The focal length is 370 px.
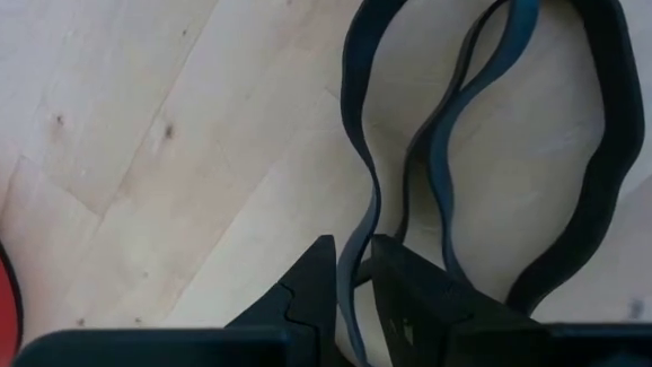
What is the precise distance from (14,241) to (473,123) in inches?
7.83

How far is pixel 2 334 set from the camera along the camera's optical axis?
0.168 meters

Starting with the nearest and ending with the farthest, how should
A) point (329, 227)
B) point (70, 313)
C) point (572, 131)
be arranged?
1. point (572, 131)
2. point (329, 227)
3. point (70, 313)

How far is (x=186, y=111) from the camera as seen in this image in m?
0.130

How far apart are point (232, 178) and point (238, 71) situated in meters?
0.038

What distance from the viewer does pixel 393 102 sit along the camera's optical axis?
0.115 meters

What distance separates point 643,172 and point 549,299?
0.048 metres

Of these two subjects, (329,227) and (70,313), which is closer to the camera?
(329,227)

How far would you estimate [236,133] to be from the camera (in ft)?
0.421

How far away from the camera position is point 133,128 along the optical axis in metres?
0.136

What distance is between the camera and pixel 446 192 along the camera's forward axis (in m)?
0.116

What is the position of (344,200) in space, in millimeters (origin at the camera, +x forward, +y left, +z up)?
(127, -6, -6)

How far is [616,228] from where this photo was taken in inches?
4.43

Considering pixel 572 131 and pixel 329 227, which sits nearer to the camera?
pixel 572 131

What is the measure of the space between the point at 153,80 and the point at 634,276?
0.172 m

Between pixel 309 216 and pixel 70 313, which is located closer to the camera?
pixel 309 216

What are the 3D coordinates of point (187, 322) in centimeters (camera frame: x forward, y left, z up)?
(15.4, 5.9, -5.9)

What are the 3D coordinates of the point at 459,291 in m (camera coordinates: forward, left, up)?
(0.069, -0.025, -0.020)

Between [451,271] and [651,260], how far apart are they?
0.192 feet

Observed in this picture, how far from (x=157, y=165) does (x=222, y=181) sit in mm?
27

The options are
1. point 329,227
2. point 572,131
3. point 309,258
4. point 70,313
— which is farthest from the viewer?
point 70,313

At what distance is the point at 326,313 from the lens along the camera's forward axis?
68 millimetres

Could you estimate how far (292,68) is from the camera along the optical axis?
0.390 feet
